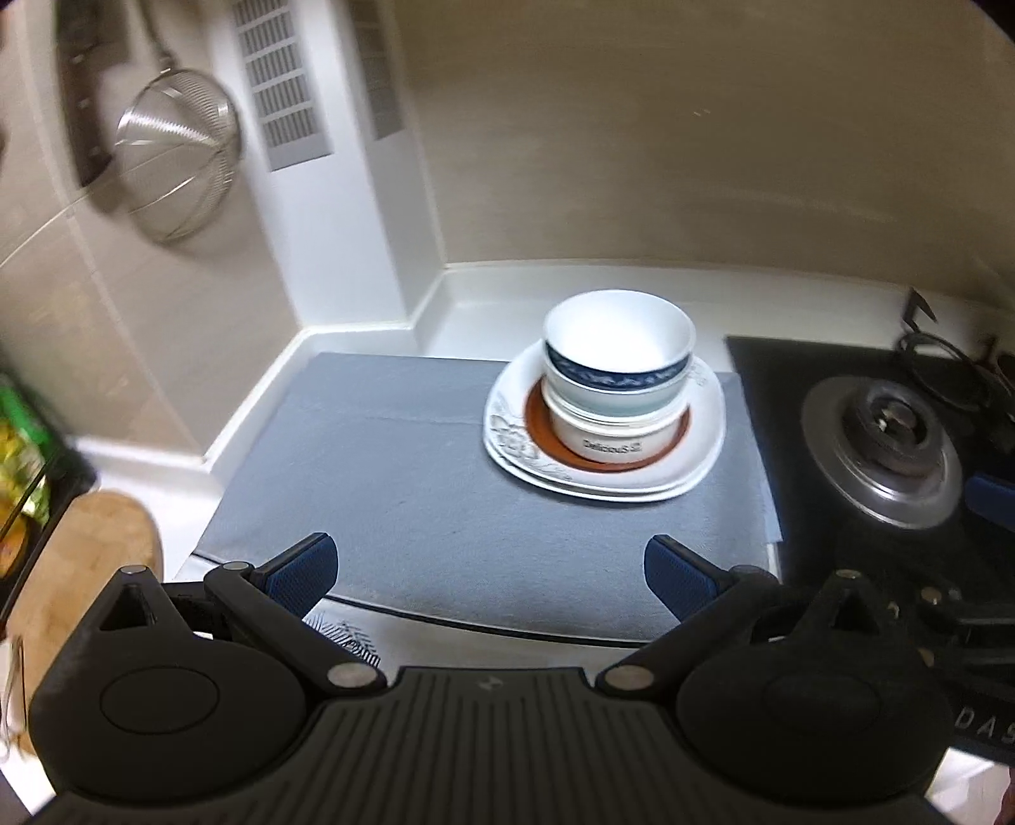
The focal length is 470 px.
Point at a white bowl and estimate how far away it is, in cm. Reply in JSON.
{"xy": [622, 442], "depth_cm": 35.4}
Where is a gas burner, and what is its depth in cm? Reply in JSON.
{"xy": [875, 439], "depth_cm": 32.4}
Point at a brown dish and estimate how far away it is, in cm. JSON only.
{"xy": [533, 410], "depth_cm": 42.3}
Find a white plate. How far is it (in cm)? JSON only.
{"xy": [509, 445], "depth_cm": 39.1}
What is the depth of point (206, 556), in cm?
36.9
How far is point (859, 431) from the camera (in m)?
0.343
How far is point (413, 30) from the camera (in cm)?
39.0
